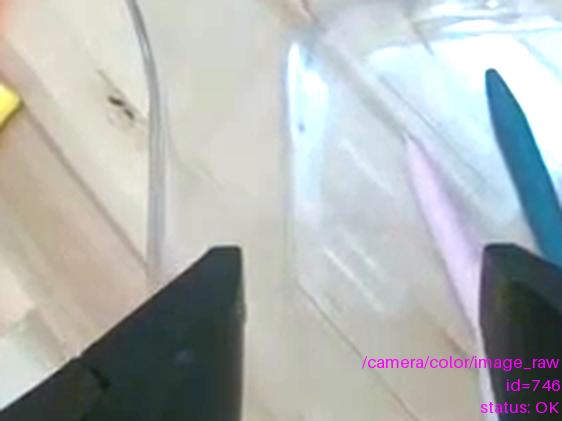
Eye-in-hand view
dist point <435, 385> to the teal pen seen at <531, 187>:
6cm
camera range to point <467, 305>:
23cm
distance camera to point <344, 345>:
24cm
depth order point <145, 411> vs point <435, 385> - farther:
Point <435, 385>
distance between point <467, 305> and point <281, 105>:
8cm
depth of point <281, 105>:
25cm
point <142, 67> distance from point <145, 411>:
21cm
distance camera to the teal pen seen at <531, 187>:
23cm
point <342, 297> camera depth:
24cm
